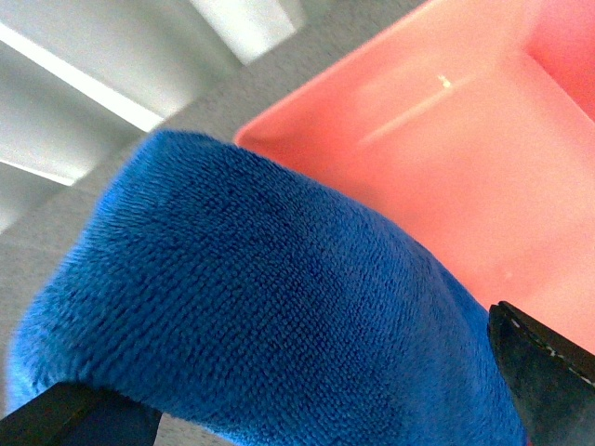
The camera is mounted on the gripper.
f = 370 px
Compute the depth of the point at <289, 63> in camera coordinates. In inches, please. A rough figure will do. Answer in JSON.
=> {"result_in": 16}
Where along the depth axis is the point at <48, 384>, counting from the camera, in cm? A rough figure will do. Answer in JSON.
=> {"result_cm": 7}
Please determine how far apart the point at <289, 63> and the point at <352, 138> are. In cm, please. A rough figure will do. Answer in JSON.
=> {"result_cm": 14}
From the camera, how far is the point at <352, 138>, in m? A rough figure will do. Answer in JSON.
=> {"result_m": 0.33}
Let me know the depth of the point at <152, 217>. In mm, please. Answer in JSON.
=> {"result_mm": 82}
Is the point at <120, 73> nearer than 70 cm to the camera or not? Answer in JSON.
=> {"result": true}
